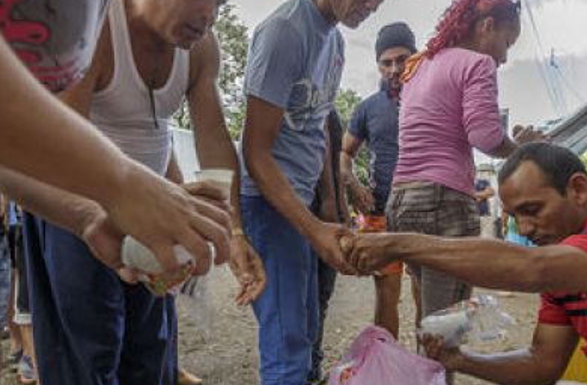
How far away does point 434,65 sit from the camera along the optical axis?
265cm

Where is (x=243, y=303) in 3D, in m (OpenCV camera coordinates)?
(-0.15, 0.33, 1.74)

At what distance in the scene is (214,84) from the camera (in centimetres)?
190

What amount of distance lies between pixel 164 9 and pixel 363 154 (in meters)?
14.4

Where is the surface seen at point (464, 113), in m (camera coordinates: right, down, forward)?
(0.71, -0.33, 2.50)

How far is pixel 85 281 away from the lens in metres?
1.53

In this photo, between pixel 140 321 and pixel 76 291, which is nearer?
pixel 76 291

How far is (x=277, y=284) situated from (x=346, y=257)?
316 millimetres

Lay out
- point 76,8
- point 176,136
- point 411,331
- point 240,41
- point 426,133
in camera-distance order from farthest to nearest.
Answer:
point 240,41, point 176,136, point 411,331, point 426,133, point 76,8

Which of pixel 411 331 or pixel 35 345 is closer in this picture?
pixel 35 345

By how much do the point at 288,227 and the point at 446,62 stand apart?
114 cm

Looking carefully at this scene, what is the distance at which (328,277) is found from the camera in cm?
270

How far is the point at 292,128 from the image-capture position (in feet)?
6.68

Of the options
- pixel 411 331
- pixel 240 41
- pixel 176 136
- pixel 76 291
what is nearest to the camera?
pixel 76 291

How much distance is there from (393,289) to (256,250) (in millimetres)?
1464

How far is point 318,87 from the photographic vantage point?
2.07 meters

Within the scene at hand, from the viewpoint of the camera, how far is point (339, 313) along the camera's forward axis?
4.67m

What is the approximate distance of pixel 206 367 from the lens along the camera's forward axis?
333 centimetres

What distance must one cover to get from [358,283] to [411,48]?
108 inches

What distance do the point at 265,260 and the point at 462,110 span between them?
1148 mm

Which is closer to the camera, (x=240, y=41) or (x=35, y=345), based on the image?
(x=35, y=345)

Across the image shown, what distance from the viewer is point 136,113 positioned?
5.44 ft

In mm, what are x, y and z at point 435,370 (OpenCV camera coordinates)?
(404, 507, 1644)
